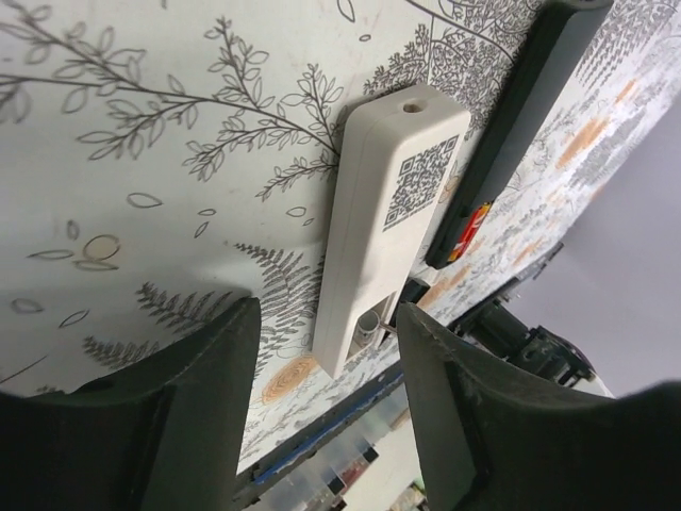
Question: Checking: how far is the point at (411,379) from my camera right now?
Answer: around 124 millimeters

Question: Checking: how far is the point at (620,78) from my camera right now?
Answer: around 293 millimeters

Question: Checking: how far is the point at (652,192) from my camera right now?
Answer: around 644 millimeters

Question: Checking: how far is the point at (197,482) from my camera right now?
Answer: around 83 millimeters

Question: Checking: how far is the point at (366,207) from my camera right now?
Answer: around 126 millimeters

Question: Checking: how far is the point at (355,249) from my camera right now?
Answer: around 141 millimeters

